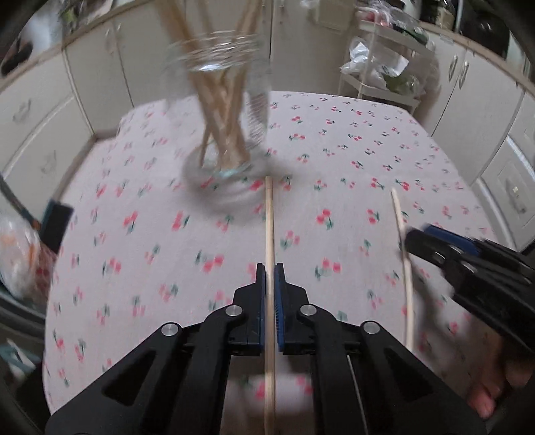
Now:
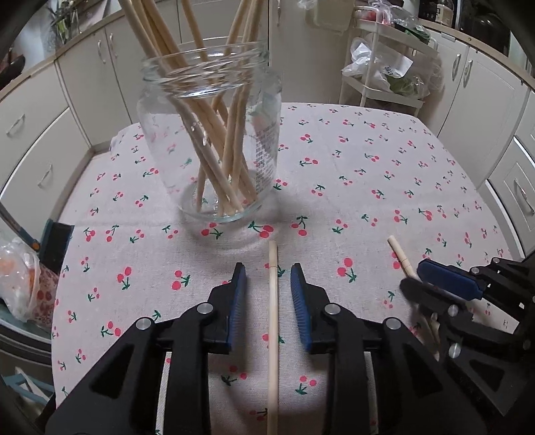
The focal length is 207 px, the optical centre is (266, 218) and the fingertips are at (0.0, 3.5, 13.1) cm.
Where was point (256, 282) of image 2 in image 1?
[246, 223]
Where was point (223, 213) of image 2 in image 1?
[220, 169]
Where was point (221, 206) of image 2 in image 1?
[220, 162]
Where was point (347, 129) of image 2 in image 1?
[334, 114]
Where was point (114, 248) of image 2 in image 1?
[122, 202]
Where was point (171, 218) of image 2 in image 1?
[176, 174]
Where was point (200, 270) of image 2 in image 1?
[198, 214]
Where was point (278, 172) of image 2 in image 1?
[269, 143]
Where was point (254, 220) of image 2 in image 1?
[247, 177]
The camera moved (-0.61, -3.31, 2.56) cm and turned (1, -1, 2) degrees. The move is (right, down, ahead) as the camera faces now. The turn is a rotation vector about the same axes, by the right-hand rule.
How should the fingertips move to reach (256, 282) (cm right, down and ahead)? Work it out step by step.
Match in image 1: (246, 223)
Lens distortion: small
Corrected for the turn = (246, 223) rotated by (-1, 1, -2) degrees = (250, 227)
Shift in y = 227 - 282 = -55 px
Pixels from centre = 227 - 218 = 9 px
Depth = (focal length * move down - pixels from centre * move ahead) / shift = (207 * (-3.31) - 9 * 2.56) / (-55) = (-685.17 - 23.04) / (-55) = -708.21 / (-55) = 12.9 cm
Right of the camera: about -0.6 cm
Down from the camera: about 4.2 cm
From the fingertips = (right, down, depth) - fingertips = (-0.6, 4.2, 12.9) - (0.0, 3.5, 13.1) = (-0.6, 0.7, -0.2) cm
Would the fingertips close on that exact spot? yes
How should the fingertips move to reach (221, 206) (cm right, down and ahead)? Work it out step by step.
Match in image 1: (220, 162)
Lens distortion: too large to triangulate
Depth: about 13.1 cm
Right of the camera = (x - centre x) * depth / focal length = (221 - 266) * 13.1 / 207 = -2.8 cm
Down from the camera = (y - centre y) * depth / focal length = (206 - 218) * 13.1 / 207 = -0.8 cm
From the fingertips = (right, down, depth) - fingertips = (-2.8, -0.8, 13.1) - (0.0, 3.5, 13.1) = (-2.8, -4.3, 0.0) cm
Would the fingertips close on that exact spot? no
